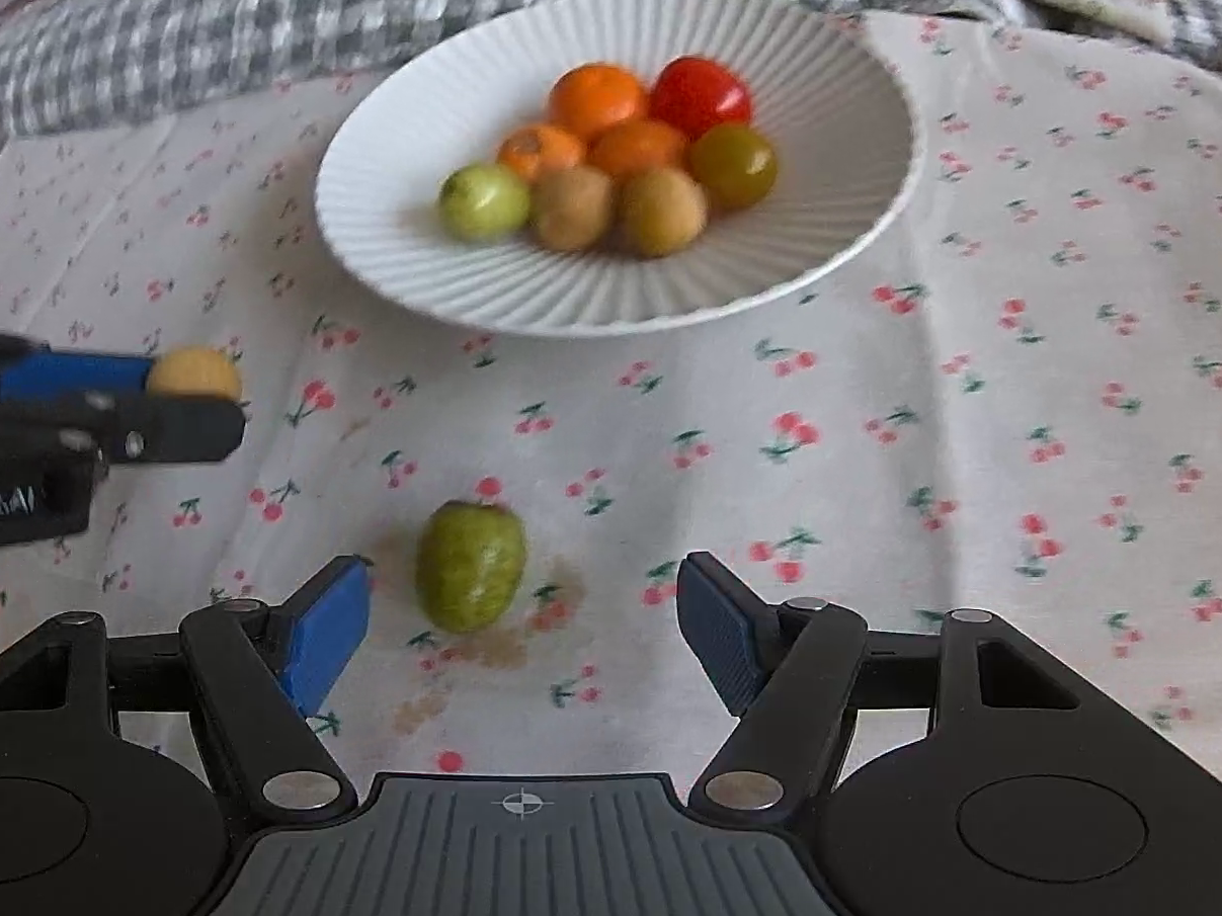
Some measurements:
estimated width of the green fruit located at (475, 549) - 0.026 meters
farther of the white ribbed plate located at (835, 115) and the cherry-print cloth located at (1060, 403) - the white ribbed plate
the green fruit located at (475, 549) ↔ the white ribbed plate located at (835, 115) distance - 0.198 meters
